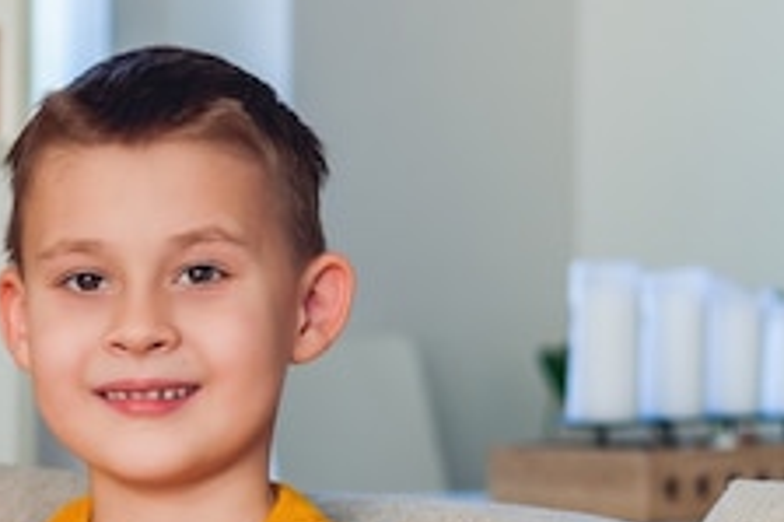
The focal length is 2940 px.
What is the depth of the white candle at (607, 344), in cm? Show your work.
Opposite edges: (605, 260), (600, 428)
Physical span ≈ 15.6 cm
Span in pixels = sqrt((605 - 600)^2 + (428 - 260)^2) = 168 px
Depth = focal length * physical span / span in pixels = 2940 * 15.6 / 168 = 273.0 cm
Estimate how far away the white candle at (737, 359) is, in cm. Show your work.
Opposite edges: (736, 284), (732, 421)
Physical span ≈ 13.3 cm
Span in pixels = sqrt((736 - 732)^2 + (421 - 284)^2) = 137 px
Depth = focal length * physical span / span in pixels = 2940 * 13.3 / 137 = 285.4 cm
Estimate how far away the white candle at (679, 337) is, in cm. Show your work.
Opposite edges: (677, 269), (669, 425)
Physical span ≈ 14.8 cm
Span in pixels = sqrt((677 - 669)^2 + (425 - 269)^2) = 156 px
Depth = focal length * physical span / span in pixels = 2940 * 14.8 / 156 = 278.9 cm
